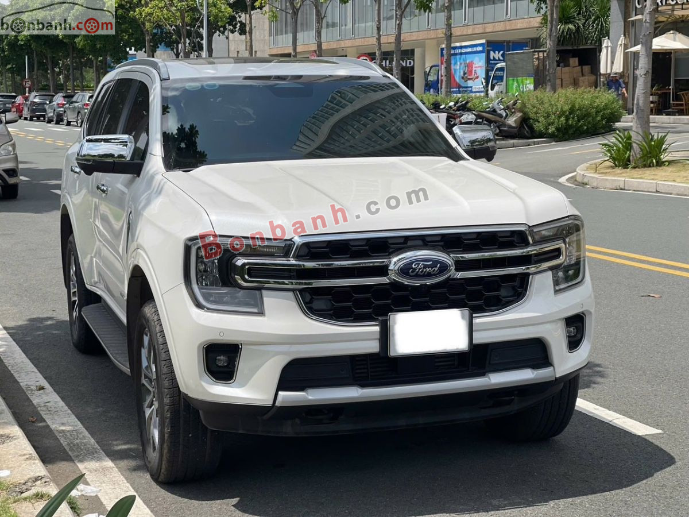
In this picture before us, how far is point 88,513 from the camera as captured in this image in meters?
4.03

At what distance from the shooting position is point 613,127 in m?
30.7

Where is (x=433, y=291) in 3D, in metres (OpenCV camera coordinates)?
(0.35, 0.13, 3.99)

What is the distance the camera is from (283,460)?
4645mm

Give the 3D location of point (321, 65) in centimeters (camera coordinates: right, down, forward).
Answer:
(-13, -111, 588)

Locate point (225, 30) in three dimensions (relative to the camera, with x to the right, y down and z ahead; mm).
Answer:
(-9130, -17575, 78750)

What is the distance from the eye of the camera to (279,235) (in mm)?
3832

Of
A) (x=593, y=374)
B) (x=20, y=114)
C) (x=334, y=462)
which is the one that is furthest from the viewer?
(x=20, y=114)

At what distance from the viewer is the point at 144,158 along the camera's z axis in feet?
16.7

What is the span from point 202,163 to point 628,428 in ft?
8.10

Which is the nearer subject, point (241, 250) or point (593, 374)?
point (241, 250)

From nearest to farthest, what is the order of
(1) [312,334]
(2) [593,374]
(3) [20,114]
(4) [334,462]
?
1. (1) [312,334]
2. (4) [334,462]
3. (2) [593,374]
4. (3) [20,114]

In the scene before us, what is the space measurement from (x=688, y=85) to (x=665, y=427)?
36.6 m

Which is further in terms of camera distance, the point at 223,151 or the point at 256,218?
the point at 223,151

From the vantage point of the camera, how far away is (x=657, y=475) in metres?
4.44

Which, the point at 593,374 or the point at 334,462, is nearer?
the point at 334,462

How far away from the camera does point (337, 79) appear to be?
5.68 meters

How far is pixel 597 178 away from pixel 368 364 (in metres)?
14.8

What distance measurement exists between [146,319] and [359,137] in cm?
158

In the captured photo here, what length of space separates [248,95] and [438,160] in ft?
3.49

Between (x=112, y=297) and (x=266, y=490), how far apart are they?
177 centimetres

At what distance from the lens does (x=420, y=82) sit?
2542 inches

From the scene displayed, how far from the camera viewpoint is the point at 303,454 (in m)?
4.74
